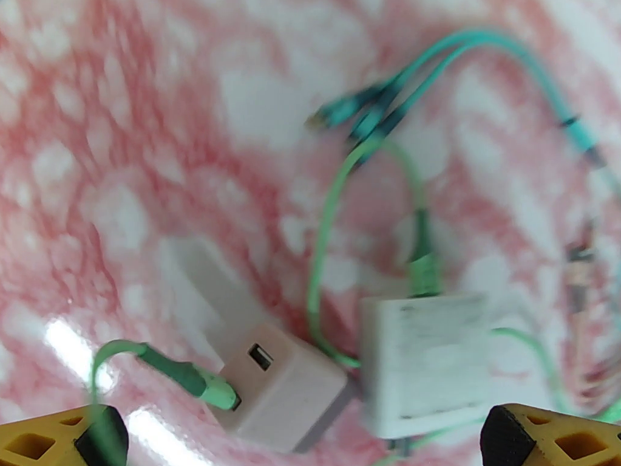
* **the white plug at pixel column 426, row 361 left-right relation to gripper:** Right
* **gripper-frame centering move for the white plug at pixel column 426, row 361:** 5.6 centimetres to the right and 2.9 centimetres down
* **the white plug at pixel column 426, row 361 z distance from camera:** 14.8 centimetres
